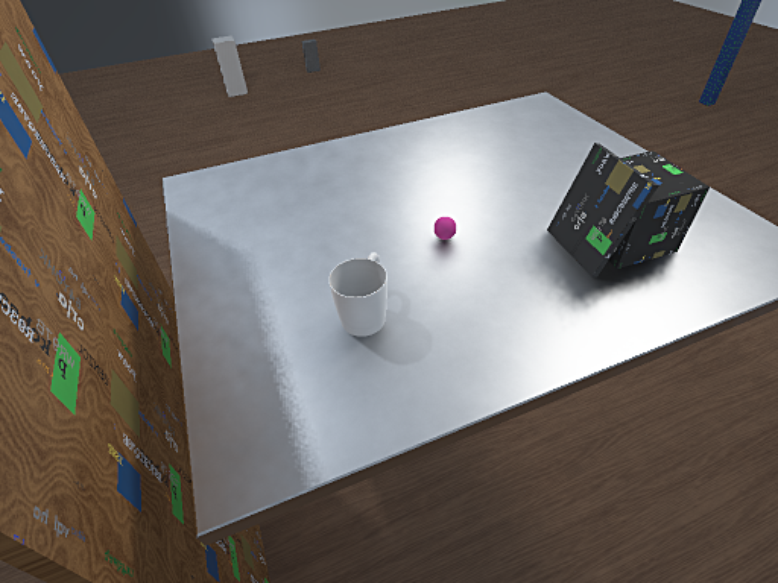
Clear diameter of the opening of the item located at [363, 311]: 71 millimeters
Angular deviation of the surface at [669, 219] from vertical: 0°
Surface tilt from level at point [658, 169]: 0°
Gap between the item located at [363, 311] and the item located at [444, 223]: 129 millimeters
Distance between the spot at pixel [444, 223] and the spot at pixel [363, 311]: 232 millimeters
